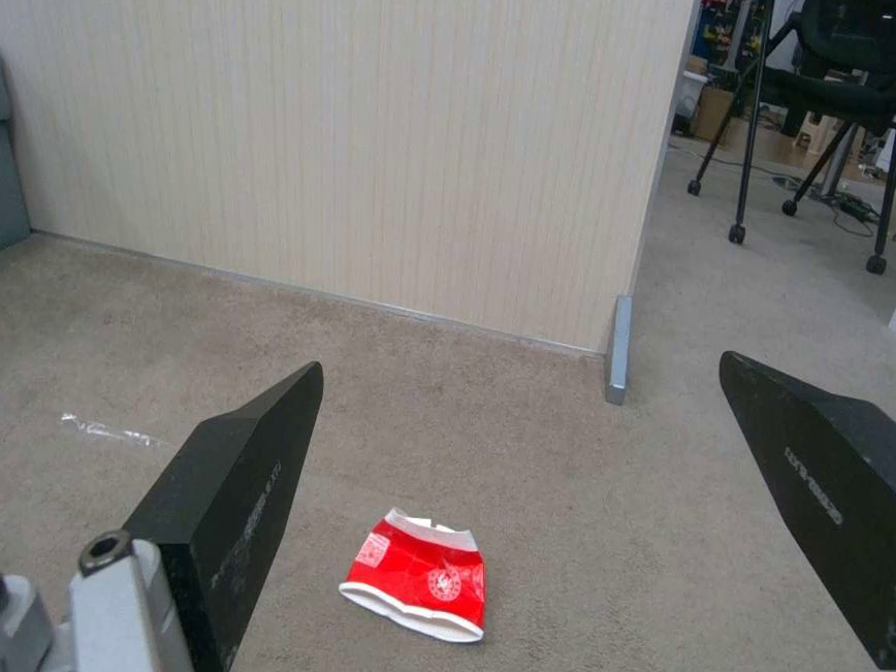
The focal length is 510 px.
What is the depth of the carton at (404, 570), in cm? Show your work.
Actual size: about 15.5 cm
Opposite edges: (356, 556), (486, 595)
Apparent size = sqrt((486 - 356)^2 + (595 - 556)^2) = 136 px
Distance = focal length * actual size / apparent size = 510 * 15.5 / 136 = 58.1 cm
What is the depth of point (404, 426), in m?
0.80
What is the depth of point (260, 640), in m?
0.52
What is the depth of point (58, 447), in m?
0.67
